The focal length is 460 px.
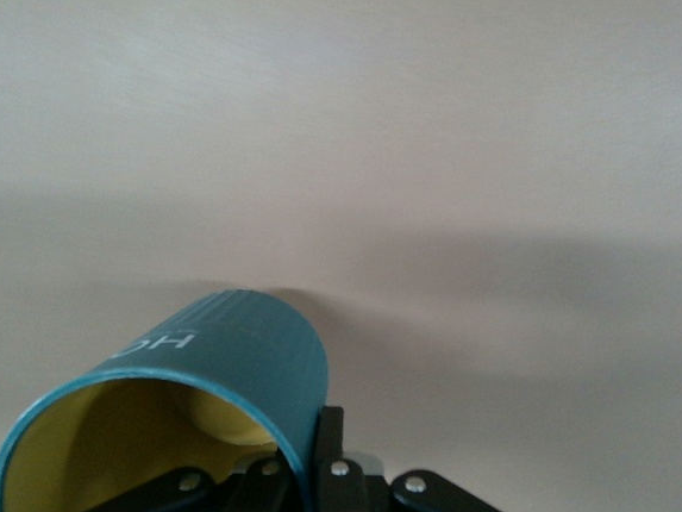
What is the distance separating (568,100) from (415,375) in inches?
5.88

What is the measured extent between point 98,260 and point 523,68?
22.6cm

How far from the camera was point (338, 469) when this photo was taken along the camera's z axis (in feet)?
0.380

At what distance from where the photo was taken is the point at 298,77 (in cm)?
21.3

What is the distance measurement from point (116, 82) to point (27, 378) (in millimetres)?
170

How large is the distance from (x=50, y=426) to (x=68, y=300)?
130mm

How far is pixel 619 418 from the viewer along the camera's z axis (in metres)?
0.232

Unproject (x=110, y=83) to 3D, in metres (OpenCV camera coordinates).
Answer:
(-0.109, -0.082, 0.221)

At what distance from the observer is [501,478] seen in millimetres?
245

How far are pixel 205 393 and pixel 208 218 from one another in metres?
0.084

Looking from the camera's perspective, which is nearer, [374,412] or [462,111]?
[462,111]

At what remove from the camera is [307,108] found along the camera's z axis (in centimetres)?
21.5

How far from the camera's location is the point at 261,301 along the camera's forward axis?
208 millimetres

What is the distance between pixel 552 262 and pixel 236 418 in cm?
16.6

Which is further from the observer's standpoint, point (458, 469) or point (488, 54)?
point (458, 469)

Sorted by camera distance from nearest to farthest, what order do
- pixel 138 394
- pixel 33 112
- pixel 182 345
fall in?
1. pixel 182 345
2. pixel 138 394
3. pixel 33 112

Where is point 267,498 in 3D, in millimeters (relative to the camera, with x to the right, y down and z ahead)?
(-17, 56, 104)

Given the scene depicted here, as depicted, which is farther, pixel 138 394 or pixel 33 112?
pixel 33 112

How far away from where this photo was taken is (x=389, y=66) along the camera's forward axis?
0.683ft

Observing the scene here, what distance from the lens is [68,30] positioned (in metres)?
0.217

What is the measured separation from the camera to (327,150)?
8.59 inches

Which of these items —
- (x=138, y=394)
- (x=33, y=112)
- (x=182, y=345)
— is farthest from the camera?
(x=33, y=112)

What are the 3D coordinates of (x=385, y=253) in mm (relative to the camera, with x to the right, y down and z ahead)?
(22, -1, 226)
